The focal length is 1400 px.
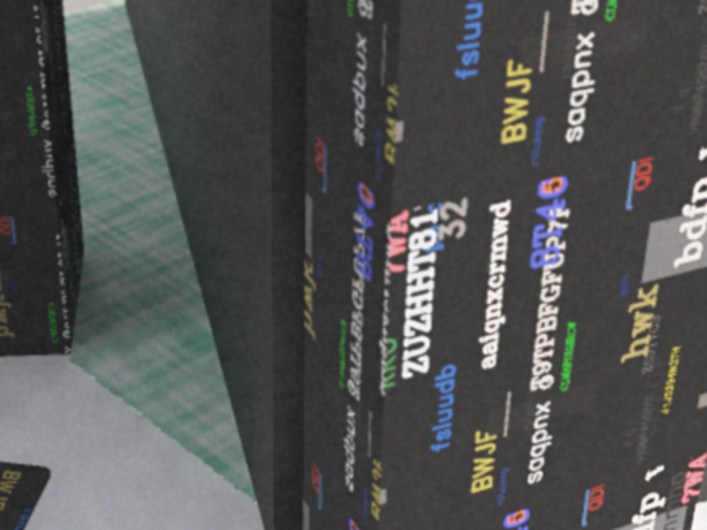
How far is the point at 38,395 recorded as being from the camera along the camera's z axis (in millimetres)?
421

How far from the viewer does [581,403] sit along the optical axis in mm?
289

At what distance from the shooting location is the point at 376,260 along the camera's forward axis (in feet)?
0.831

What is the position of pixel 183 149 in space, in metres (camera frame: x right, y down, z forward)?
(-0.058, -0.040, 0.479)

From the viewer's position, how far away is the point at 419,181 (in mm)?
242

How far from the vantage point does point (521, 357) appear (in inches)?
10.81

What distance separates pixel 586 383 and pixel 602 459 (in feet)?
0.076

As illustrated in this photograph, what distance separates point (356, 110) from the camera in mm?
247

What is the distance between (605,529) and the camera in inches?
12.33

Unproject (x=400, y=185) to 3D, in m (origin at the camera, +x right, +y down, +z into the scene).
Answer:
(0.008, -0.014, 0.240)

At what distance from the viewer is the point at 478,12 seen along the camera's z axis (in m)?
0.230

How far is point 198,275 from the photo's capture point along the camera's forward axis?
47.3cm

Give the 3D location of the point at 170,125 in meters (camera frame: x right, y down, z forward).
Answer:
(-0.067, -0.052, 0.516)
